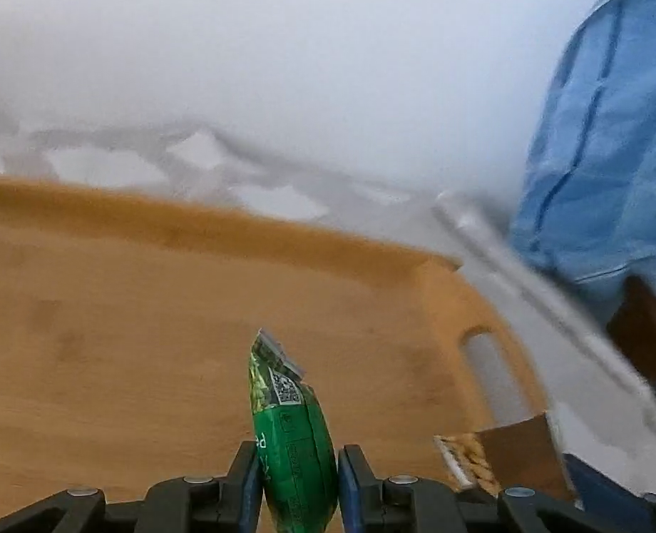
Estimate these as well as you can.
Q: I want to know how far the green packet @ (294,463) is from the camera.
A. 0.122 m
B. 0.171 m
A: A.
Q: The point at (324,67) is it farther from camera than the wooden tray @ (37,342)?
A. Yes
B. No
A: A.
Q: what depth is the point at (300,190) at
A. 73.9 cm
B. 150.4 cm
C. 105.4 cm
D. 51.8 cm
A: D.
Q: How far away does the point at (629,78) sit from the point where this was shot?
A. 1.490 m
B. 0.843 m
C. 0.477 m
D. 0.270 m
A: C.
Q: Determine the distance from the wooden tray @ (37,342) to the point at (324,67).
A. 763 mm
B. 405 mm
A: B.
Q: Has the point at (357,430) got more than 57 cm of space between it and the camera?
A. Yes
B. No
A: B.
